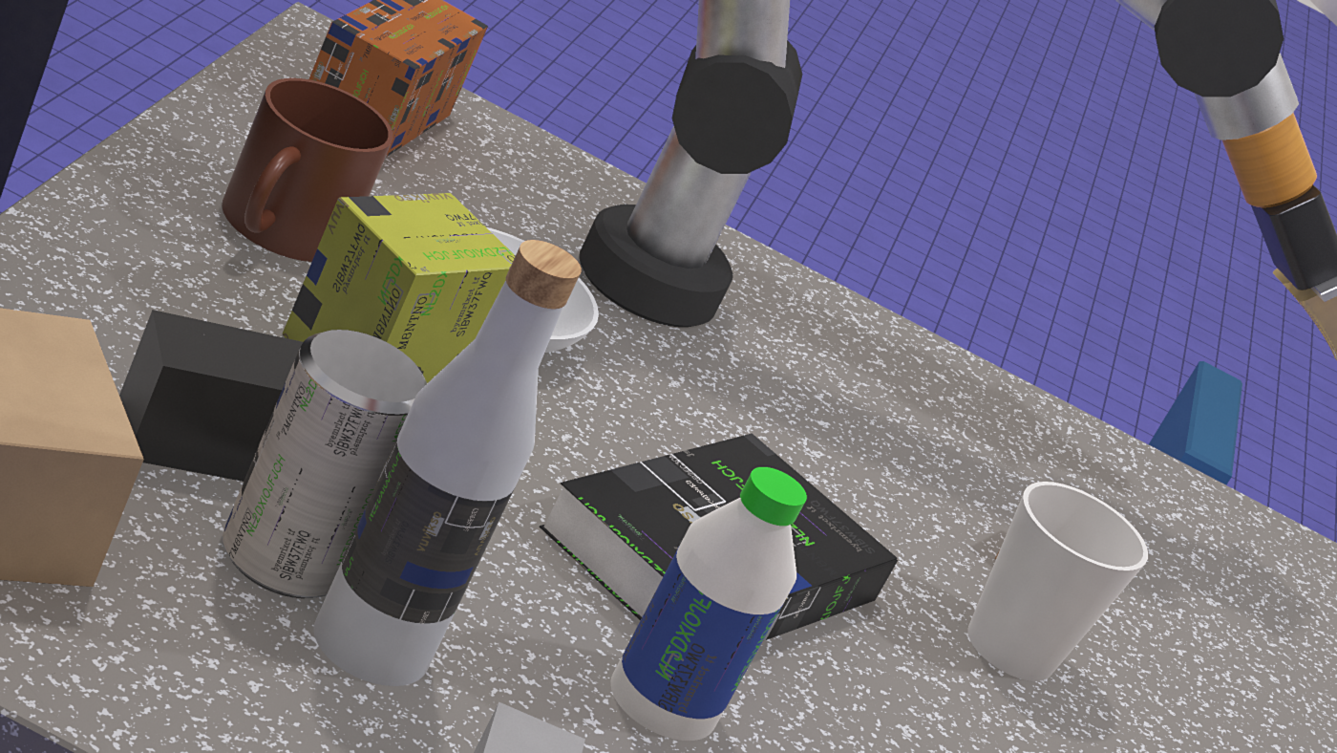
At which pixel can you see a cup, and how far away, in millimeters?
(1052, 579), 1491 millimeters

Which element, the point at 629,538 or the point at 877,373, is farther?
the point at 877,373

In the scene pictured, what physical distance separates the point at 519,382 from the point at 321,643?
17.5 cm

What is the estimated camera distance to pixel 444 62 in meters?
1.76

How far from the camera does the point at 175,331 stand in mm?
1348

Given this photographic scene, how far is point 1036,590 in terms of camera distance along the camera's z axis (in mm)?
1499

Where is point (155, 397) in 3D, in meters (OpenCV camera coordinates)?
(-0.257, 0.010, 1.326)

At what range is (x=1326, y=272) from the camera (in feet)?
5.44

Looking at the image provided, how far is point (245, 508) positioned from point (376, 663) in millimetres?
101

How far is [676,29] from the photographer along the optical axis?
402.0cm

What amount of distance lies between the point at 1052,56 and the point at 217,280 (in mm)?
3324

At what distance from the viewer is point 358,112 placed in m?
1.62

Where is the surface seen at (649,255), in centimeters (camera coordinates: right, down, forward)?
(-1.2, -7.8, 171.2)

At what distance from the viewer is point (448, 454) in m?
1.21

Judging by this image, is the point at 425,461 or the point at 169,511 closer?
the point at 425,461

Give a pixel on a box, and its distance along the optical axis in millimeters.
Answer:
[403,276], 1435 millimeters

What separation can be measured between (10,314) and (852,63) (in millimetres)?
3053

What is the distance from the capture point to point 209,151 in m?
1.66

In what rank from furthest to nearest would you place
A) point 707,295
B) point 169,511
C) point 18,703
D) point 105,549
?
point 707,295, point 169,511, point 105,549, point 18,703
